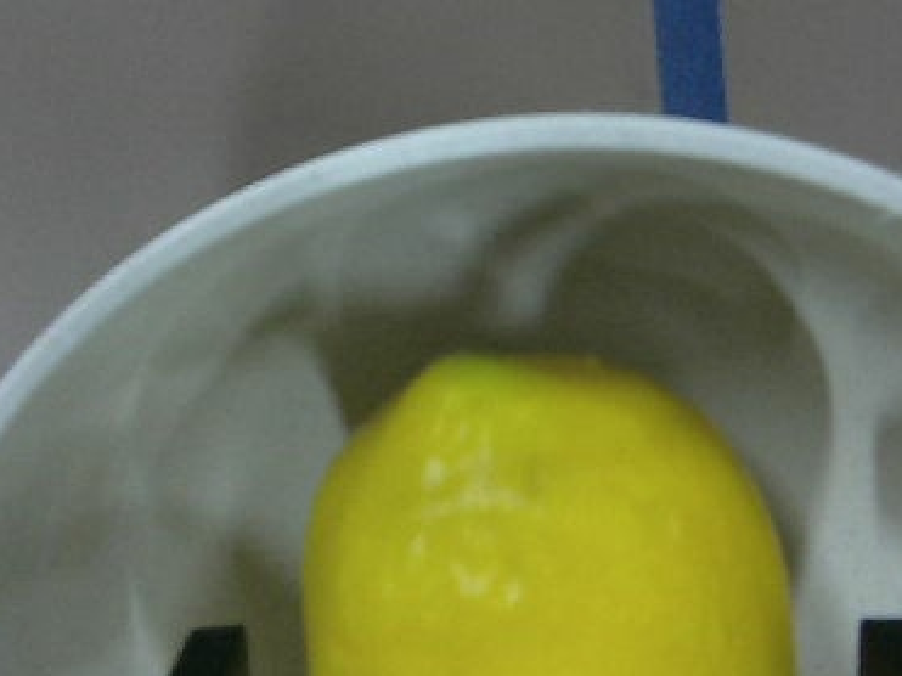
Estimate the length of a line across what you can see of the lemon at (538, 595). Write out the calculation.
Physical span ≈ 6.5 cm
Opposite edges: (305, 595), (788, 595)
Span in the image = 788 − 305 = 483 px
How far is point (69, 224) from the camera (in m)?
0.18
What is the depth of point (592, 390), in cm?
15.1
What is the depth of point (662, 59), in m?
0.17
